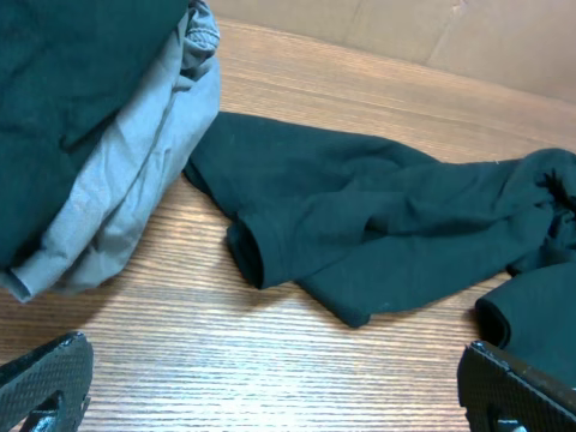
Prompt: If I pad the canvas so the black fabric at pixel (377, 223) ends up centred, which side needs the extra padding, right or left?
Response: right

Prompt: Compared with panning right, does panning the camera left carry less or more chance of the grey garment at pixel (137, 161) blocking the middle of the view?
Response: more

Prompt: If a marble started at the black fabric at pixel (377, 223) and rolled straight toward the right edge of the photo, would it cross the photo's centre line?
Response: no

